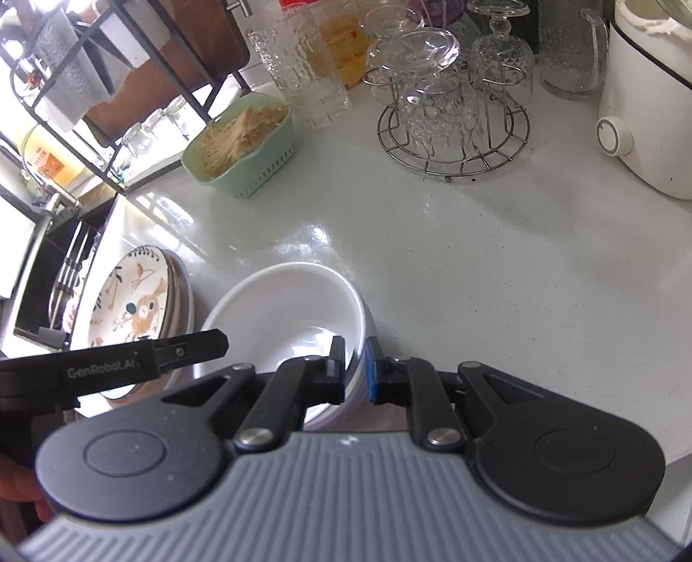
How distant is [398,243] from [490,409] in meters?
0.221

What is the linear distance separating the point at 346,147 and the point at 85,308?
0.516m

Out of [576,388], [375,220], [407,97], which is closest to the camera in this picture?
[576,388]

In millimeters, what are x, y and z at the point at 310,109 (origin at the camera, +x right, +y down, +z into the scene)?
(-50, -196, 364)

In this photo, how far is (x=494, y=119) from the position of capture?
30.0 cm

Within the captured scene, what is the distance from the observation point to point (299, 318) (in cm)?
20.1

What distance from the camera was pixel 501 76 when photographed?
248mm

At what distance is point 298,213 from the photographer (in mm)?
331

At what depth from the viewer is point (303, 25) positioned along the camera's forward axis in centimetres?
28.2

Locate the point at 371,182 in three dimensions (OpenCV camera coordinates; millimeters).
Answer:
(21, -85, 317)

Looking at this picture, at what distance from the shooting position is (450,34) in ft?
0.557

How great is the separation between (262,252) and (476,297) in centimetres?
21.3

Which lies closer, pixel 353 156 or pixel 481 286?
pixel 481 286

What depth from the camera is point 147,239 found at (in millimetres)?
417

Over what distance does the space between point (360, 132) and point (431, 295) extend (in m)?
0.220

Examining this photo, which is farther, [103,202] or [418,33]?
[103,202]

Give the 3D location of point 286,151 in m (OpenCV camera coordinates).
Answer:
(-0.075, -0.135, 0.353)

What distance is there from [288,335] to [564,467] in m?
0.182

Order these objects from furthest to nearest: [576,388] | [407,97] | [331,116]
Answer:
[331,116] → [407,97] → [576,388]

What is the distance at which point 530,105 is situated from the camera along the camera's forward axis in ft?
0.974

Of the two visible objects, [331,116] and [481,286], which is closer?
[481,286]

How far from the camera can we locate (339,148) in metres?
0.355

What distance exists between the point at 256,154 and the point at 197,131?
245mm
